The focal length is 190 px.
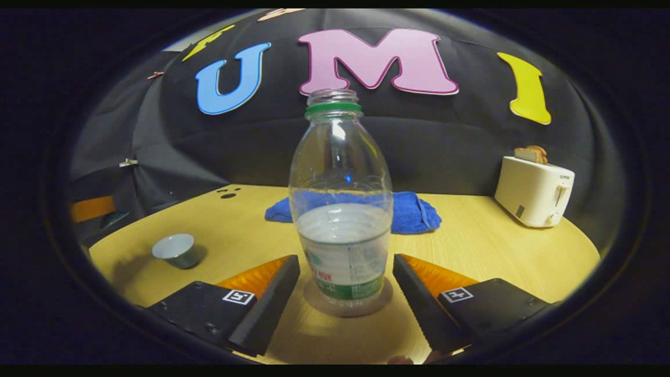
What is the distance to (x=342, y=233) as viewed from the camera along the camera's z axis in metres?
0.11

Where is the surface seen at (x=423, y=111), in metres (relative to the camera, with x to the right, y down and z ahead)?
(0.197, -0.197, 0.350)

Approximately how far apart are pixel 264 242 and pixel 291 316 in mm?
166

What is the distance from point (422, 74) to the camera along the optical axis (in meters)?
0.31

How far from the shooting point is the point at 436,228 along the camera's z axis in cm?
28.6

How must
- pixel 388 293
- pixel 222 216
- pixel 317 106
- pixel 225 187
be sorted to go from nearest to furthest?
1. pixel 317 106
2. pixel 388 293
3. pixel 222 216
4. pixel 225 187

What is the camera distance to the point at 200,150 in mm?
514

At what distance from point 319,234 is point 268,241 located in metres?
0.22

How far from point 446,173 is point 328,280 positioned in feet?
1.38

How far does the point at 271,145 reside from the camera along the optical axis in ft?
1.58

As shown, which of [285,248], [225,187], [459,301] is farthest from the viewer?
[225,187]

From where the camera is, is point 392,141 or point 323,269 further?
point 392,141

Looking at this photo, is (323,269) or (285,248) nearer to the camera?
(323,269)

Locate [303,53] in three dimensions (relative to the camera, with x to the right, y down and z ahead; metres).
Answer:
(-0.085, -0.379, 0.337)

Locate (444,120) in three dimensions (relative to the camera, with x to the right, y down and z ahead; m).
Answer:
(0.249, -0.180, 0.345)

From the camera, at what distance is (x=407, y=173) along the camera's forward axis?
1.433 feet

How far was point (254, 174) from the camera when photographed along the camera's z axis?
54.8 centimetres

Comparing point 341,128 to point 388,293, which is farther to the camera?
point 388,293

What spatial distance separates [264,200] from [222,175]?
25.1cm

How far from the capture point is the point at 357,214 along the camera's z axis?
4.12 inches

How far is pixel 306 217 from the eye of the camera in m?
0.11

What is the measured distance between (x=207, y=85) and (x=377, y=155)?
2.084 ft

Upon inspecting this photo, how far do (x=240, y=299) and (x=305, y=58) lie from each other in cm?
50.6
